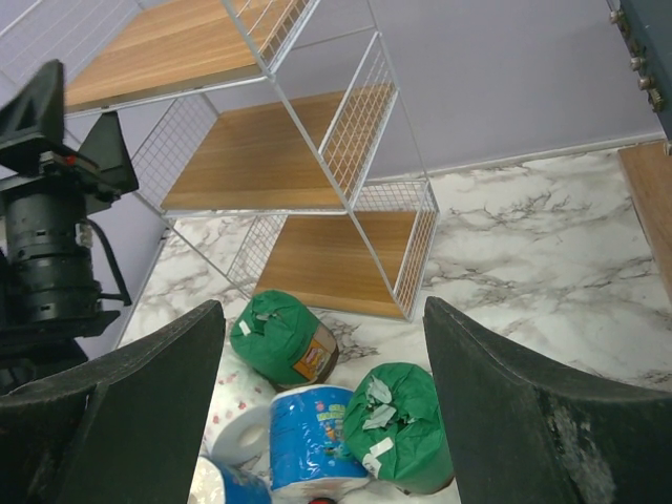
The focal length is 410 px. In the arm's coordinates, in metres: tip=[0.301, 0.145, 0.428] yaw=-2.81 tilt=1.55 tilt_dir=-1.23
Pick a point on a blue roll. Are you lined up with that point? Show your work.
Blue roll: at (313, 464)
Where the gripper would land if lowered vertically: (484, 489)
Error right in the picture: about -0.155 m
Error up in the picture: about 0.020 m
Picture right, in the arm's axes = (cos(yaw), sin(yaw)) = (cos(-2.81), sin(-2.81)) = (-0.946, -0.326)
Picture up, in the arm's axes = (-sin(yaw), cos(yaw)) = (0.326, -0.946)
Move = error right * picture right + error up * picture up = -0.155 * (-0.946, -0.326) + 0.020 * (0.326, -0.946) = (0.153, 0.032) m
Target = tip + move = (0.301, 0.145) + (0.153, 0.032) = (0.454, 0.177) m
Distance to move = sqrt(0.153^2 + 0.032^2) = 0.156 m
Lined up (within 0.02 m)? 0.156 >= 0.02, so no
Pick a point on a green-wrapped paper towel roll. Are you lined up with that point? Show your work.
Green-wrapped paper towel roll: at (278, 336)
Where the gripper would land if lowered vertically: (484, 489)
Error right in the picture: about -0.196 m
Error up in the picture: about 0.166 m
Picture right, in the arm's axes = (cos(yaw), sin(yaw)) = (cos(-2.81), sin(-2.81)) = (-0.946, -0.326)
Picture up, in the arm's axes = (-sin(yaw), cos(yaw)) = (0.326, -0.946)
Move = error right * picture right + error up * picture up = -0.196 * (-0.946, -0.326) + 0.166 * (0.326, -0.946) = (0.240, -0.093) m
Target = tip + move = (0.301, 0.145) + (0.240, -0.093) = (0.541, 0.052) m
Distance to move = sqrt(0.240^2 + (-0.093)^2) = 0.257 m
Lined up (within 0.02 m)? 0.257 >= 0.02, so no
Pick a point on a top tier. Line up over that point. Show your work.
Top tier: at (183, 44)
Where the gripper would land if lowered vertically: (484, 489)
Error right in the picture: about -0.139 m
Error up in the picture: about 0.308 m
Picture right, in the arm's axes = (cos(yaw), sin(yaw)) = (cos(-2.81), sin(-2.81)) = (-0.946, -0.326)
Picture up, in the arm's axes = (-sin(yaw), cos(yaw)) = (0.326, -0.946)
Move = error right * picture right + error up * picture up = -0.139 * (-0.946, -0.326) + 0.308 * (0.326, -0.946) = (0.232, -0.246) m
Target = tip + move = (0.301, 0.145) + (0.232, -0.246) = (0.533, -0.101) m
Distance to move = sqrt(0.232^2 + (-0.246)^2) = 0.338 m
Already lined up (within 0.02 m)? 0.338 >= 0.02, so no
